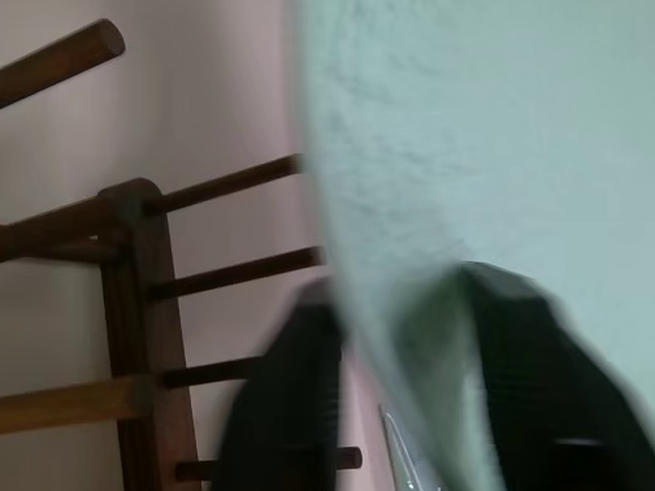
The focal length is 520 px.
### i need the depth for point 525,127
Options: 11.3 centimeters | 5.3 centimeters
11.3 centimeters

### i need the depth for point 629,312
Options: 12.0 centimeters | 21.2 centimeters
12.0 centimeters

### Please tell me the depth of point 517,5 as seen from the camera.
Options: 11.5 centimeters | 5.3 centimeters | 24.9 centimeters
11.5 centimeters

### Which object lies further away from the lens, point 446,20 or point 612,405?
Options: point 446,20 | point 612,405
point 446,20

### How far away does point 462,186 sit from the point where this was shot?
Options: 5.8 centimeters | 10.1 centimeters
10.1 centimeters

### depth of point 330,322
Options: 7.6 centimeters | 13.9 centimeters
7.6 centimeters

